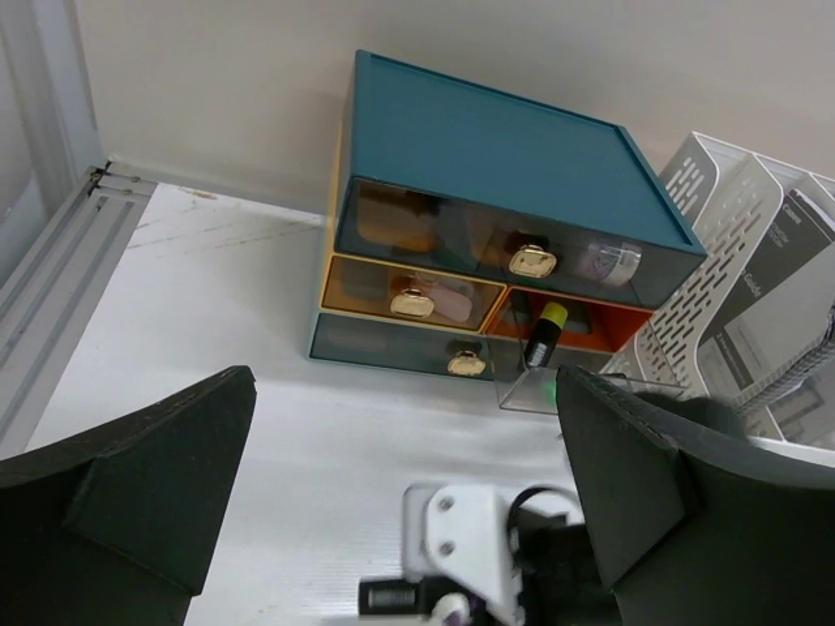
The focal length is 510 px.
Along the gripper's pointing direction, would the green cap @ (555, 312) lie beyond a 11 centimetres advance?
Yes

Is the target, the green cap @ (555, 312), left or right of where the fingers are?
right

